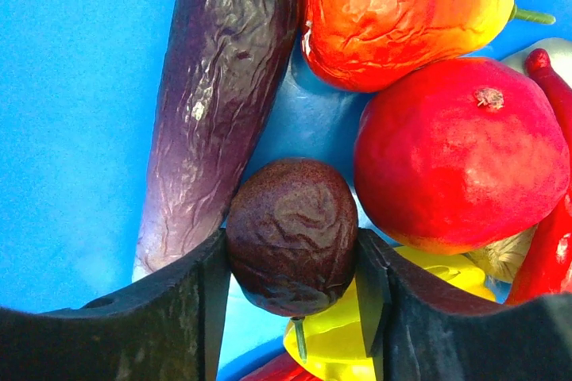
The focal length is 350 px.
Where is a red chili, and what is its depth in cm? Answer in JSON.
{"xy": [564, 266], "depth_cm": 12.6}
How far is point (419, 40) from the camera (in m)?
0.108
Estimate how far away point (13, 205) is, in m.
0.138
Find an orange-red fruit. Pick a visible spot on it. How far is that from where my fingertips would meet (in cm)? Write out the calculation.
Where the fingertips would meet: at (294, 235), depth ~ 14.9 cm
Orange-red fruit: at (463, 160), depth ~ 10.1 cm
Ahead = object depth - fingertip depth = 10.1 - 14.9 = -4.8 cm
Right of the fingertips ~ 5.2 cm
Down from the fingertips ~ -2.8 cm
Total distance = sqrt(ahead**2 + right**2 + down**2) = sqrt((-4.8)**2 + 5.2**2 + (-2.8)**2) = 7.6 cm
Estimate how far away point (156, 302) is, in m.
0.072
